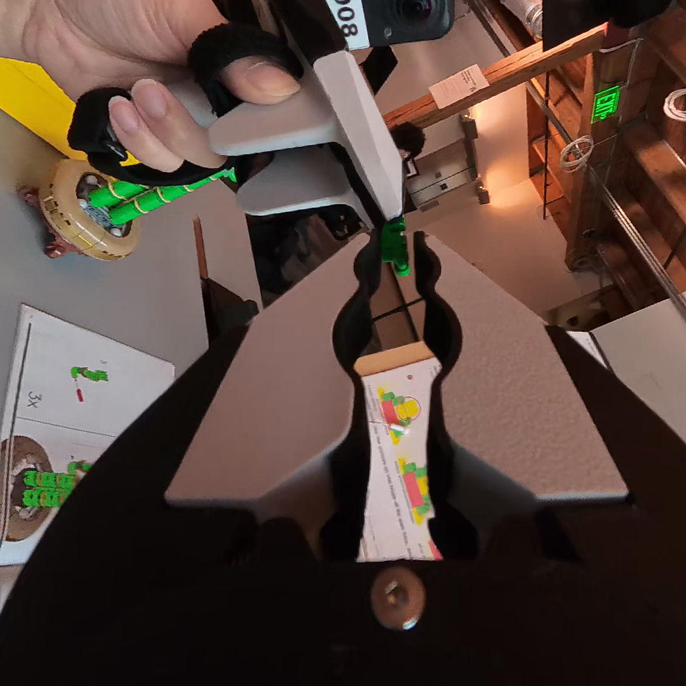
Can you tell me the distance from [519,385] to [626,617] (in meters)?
0.04

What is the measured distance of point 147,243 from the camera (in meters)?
0.61

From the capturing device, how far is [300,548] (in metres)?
0.06

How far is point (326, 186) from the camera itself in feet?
0.60

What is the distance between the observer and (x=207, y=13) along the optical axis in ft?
0.56

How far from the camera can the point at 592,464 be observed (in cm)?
6.7

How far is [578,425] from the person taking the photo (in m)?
0.07

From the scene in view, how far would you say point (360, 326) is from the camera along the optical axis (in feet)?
0.34

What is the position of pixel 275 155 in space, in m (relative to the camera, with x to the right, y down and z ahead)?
(-0.028, -0.083, 0.197)

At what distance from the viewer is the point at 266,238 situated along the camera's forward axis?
2682 mm

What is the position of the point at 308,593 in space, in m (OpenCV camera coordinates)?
(-0.003, 0.026, 0.056)

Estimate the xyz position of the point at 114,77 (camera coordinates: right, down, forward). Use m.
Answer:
(-0.097, -0.116, 0.198)

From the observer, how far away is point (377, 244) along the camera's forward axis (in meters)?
0.13
